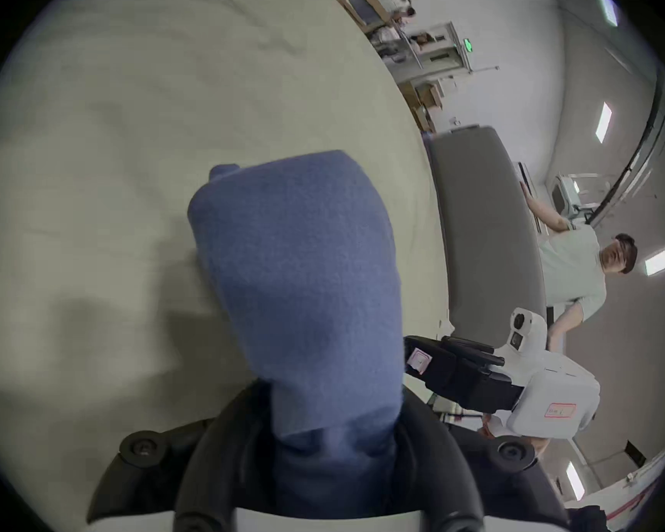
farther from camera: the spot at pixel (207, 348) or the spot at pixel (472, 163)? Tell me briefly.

My answer is the spot at pixel (472, 163).

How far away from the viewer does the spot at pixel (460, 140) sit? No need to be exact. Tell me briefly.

112 cm or so.

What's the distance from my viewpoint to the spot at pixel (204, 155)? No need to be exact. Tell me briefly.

Somewhere near 10 cm.

